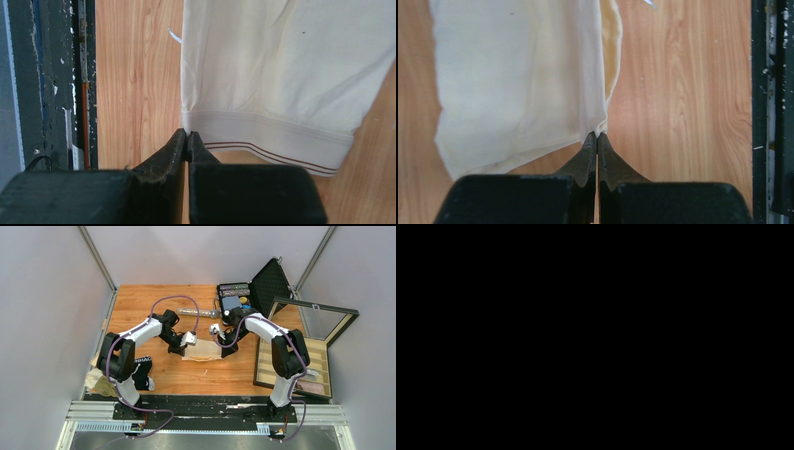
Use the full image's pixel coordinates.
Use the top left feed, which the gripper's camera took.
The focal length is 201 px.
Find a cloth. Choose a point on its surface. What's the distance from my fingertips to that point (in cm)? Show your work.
Where the fingertips would meet: at (188, 134), depth ≈ 14.9 cm
Cloth: at (280, 70), depth ≈ 17.0 cm
Forward = object depth - fingertip depth = 17.0 - 14.9 = 2.1 cm
Right of the fingertips ≈ 7.8 cm
Down from the fingertips ≈ -5.3 cm
Straight-line distance = √(forward² + right² + down²) = √(2.1² + 7.8² + (-5.3)²) = 9.7 cm
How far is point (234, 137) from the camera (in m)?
0.187
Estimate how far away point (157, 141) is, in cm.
23.1
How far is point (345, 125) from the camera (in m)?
0.161
